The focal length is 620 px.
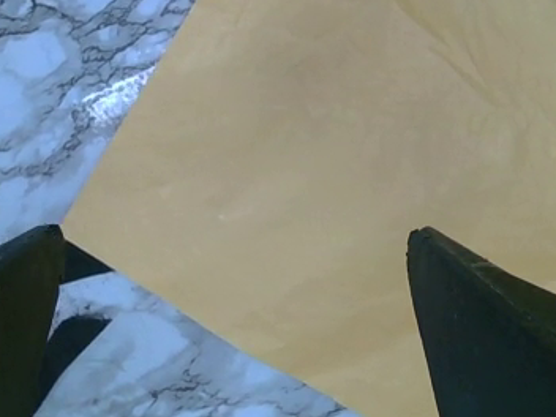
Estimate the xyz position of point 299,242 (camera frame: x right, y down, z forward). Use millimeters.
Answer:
(11, 18, 337)

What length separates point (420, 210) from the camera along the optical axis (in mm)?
333

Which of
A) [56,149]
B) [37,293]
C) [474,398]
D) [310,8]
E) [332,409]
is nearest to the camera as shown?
[474,398]

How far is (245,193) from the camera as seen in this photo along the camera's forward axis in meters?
0.329

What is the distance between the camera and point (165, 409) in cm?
37.5

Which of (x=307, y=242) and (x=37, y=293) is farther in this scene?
(x=307, y=242)

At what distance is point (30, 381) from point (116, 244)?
209 mm

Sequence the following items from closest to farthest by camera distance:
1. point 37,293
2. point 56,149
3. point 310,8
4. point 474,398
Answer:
1. point 474,398
2. point 37,293
3. point 310,8
4. point 56,149

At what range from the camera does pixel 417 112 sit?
318mm

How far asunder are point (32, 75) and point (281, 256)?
0.164 metres

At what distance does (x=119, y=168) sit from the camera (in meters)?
0.326

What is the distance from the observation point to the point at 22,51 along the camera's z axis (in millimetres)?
311

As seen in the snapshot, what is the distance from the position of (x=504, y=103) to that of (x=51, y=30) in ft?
0.774

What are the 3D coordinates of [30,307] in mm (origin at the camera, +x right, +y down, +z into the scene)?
(-52, 21, 129)

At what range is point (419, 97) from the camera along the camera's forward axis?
1.036 ft

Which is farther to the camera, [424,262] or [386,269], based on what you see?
[386,269]

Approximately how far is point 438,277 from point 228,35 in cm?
21.2

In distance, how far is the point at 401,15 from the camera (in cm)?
30.4

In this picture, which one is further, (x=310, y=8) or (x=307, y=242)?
(x=307, y=242)

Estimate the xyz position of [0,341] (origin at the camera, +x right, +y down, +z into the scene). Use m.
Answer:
(-0.052, 0.025, 0.115)

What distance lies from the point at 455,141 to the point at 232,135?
0.380 feet

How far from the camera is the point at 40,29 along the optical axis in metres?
0.308

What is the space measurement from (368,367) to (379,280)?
5.4 centimetres
